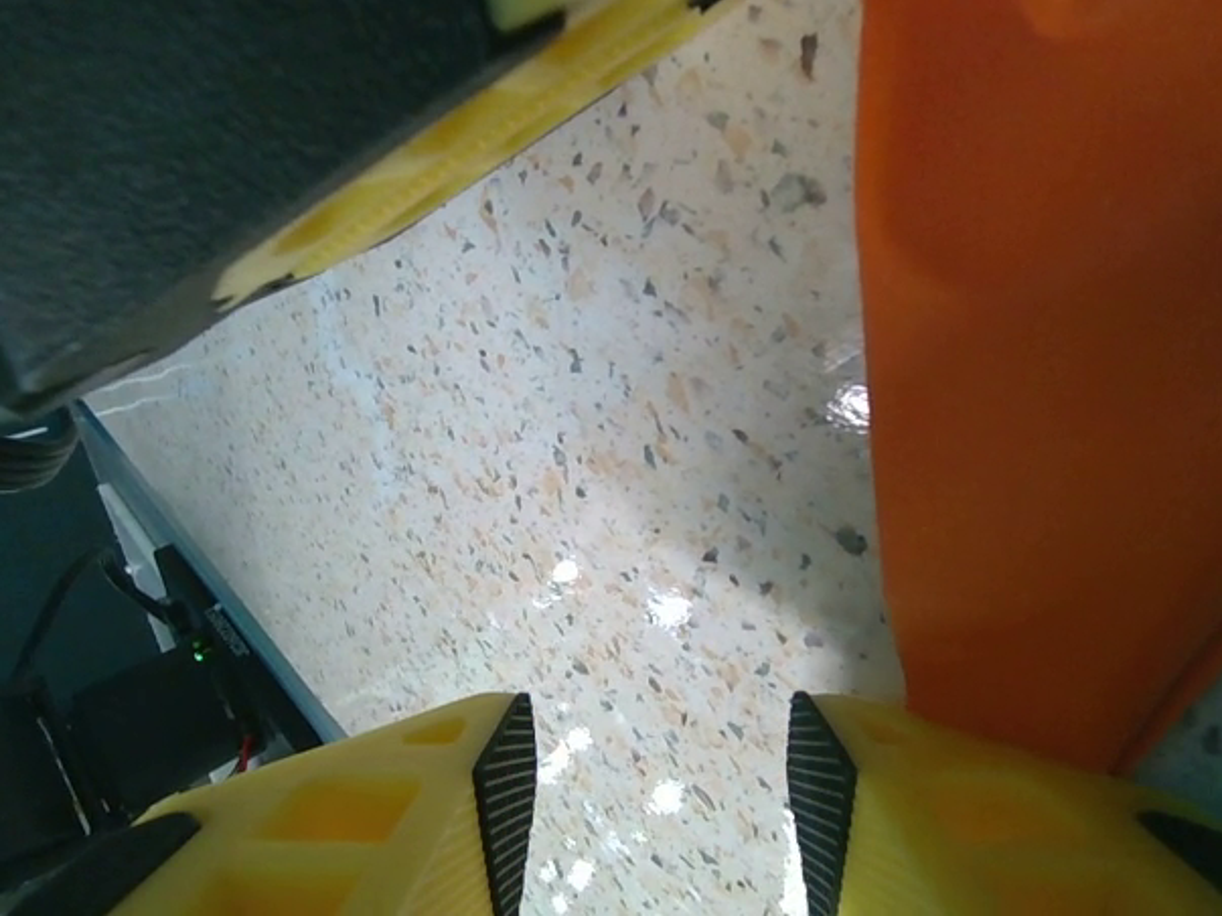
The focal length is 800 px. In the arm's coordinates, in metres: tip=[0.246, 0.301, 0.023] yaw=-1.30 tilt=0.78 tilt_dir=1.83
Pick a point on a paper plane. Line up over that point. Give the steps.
Paper plane: at (1075, 349)
Where the gripper would land: (757, 658)
Offset right in the image ≈ 0.030 m
Offset up in the image ≈ 0.050 m
Image right, in the arm's axes = (cos(yaw), sin(yaw)) = (cos(-1.30), sin(-1.30)) = (0.267, -0.964)
Image up, in the arm's axes = (-sin(yaw), cos(yaw)) = (0.964, 0.267)
Move = offset right * image right + offset up * image up = 0.030 * (0.267, -0.964) + 0.050 * (0.964, 0.267) = (0.056, -0.016) m
New position = tip + move = (0.246, 0.301) + (0.056, -0.016) = (0.302, 0.285) m
Length of the move = sqrt(0.056^2 + (-0.016)^2) = 0.058 m
Lined up before moving (within 0.02 m)? 0.058 >= 0.02, so no
